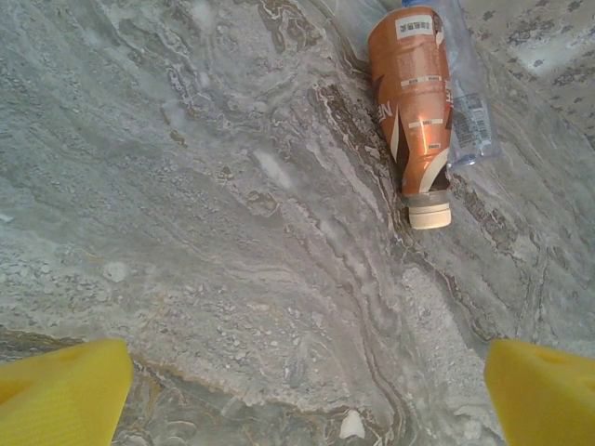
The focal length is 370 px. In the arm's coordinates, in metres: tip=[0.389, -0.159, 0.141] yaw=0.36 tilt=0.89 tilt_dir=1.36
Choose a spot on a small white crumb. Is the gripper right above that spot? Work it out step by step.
Small white crumb: at (352, 426)
Spot straight below the gripper: (177, 340)
Gap right in the picture ≈ 0.120 m
Gap up in the picture ≈ -0.058 m
Picture right, in the arm's axes = (cos(yaw), sin(yaw)) = (cos(0.36), sin(0.36)) = (0.936, 0.352)
Picture up, in the arm's axes = (-sin(yaw), cos(yaw)) = (-0.352, 0.936)
Move = gap right × picture right + gap up × picture up = 0.120 × (0.936, 0.352) + (-0.058) × (-0.352, 0.936) = (0.133, -0.012) m
New position = tip + move = (0.389, -0.159) + (0.133, -0.012) = (0.522, -0.171) m
Distance to move = √(0.133² + (-0.012)²) = 0.134 m
Lined up (within 0.02 m)? 0.134 ≥ 0.02, so no
